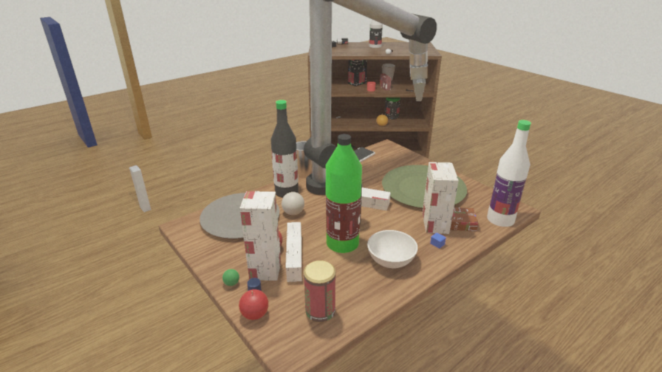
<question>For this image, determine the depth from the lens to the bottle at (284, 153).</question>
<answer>Approximately 1.27 meters.</answer>
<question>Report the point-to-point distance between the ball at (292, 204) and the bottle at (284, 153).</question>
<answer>Approximately 0.15 meters.</answer>
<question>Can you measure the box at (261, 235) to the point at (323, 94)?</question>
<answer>Approximately 0.46 meters.</answer>
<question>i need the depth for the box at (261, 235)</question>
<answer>Approximately 0.97 meters.</answer>
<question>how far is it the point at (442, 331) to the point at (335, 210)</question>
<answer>Approximately 1.19 meters.</answer>
